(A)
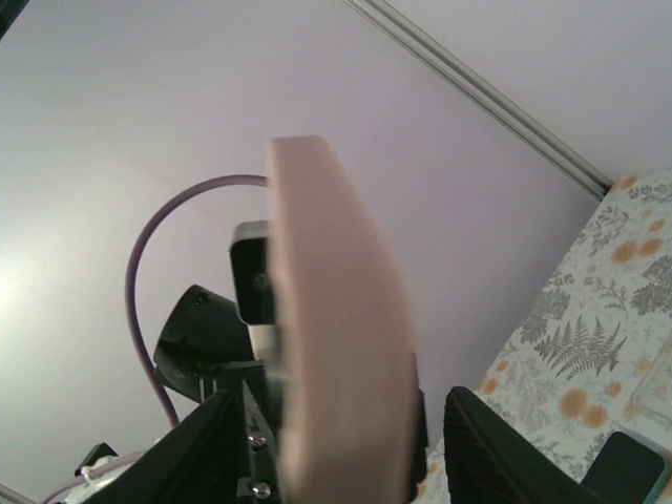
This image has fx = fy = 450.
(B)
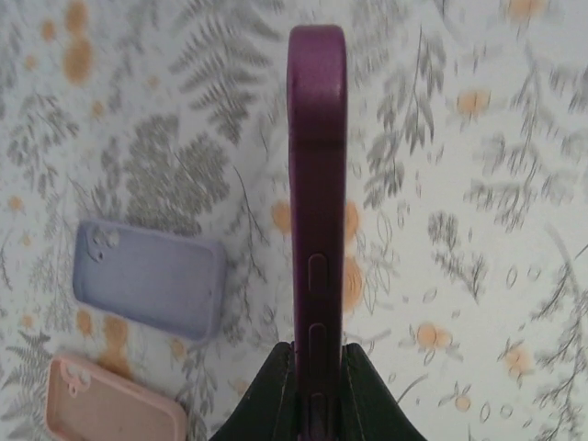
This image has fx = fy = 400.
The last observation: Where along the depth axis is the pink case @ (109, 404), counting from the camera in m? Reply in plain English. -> Measured from the camera, the pink case @ (109, 404) is 0.342 m away.
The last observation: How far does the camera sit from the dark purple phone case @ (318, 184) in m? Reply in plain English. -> The dark purple phone case @ (318, 184) appears at a camera distance of 0.061 m.
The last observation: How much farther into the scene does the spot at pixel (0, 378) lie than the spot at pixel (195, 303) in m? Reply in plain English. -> With the spot at pixel (195, 303) set to zero depth, the spot at pixel (0, 378) sits at 0.109 m.
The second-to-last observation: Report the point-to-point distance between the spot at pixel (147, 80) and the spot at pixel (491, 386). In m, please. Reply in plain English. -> The estimated distance from the spot at pixel (491, 386) to the spot at pixel (147, 80) is 0.741 m.
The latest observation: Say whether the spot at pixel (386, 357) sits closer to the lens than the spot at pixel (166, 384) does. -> Yes.
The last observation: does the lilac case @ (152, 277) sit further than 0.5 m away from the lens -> No.
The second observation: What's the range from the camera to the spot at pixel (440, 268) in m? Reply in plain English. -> The distance from the camera to the spot at pixel (440, 268) comes out to 0.230 m.
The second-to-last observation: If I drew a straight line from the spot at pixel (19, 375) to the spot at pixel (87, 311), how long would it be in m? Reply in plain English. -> The direct distance between the spot at pixel (19, 375) and the spot at pixel (87, 311) works out to 0.151 m.
